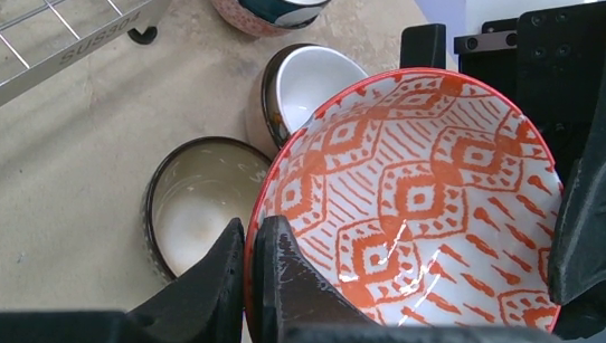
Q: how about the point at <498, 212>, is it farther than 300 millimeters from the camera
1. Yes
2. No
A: 2
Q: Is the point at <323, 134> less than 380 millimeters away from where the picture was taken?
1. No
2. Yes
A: 2
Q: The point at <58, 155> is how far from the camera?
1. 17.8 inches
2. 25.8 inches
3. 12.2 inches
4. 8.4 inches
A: 3
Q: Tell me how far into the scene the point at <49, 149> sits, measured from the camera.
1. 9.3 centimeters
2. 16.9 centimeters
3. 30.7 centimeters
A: 3
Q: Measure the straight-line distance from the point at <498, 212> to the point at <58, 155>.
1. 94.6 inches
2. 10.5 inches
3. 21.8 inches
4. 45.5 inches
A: 2
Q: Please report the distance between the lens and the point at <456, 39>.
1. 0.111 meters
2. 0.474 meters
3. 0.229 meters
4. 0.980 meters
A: 3
